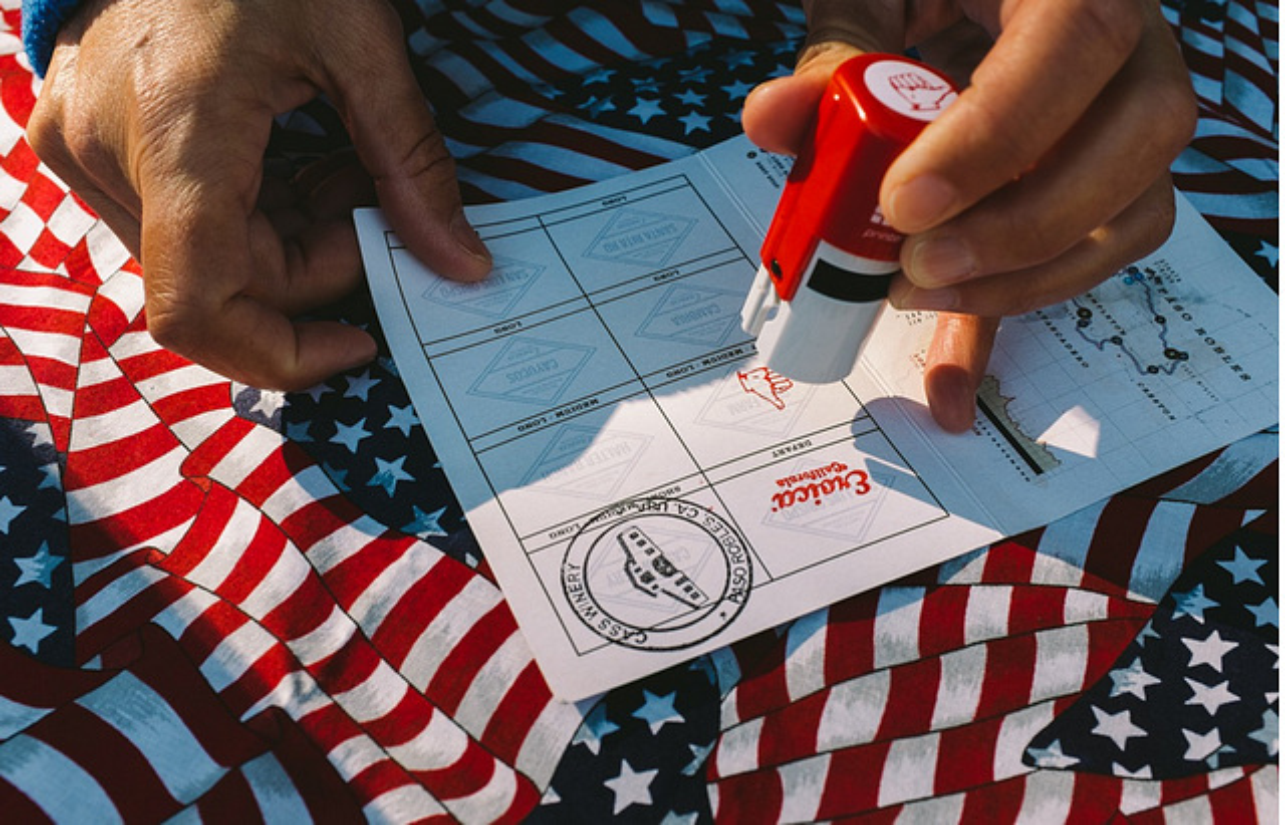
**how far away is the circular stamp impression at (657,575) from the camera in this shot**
27.9 cm

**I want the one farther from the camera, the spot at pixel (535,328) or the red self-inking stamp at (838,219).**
the spot at pixel (535,328)

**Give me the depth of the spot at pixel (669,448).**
29.9 cm

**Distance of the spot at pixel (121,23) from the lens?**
30.1 cm

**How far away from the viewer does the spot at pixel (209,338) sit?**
29.1 cm

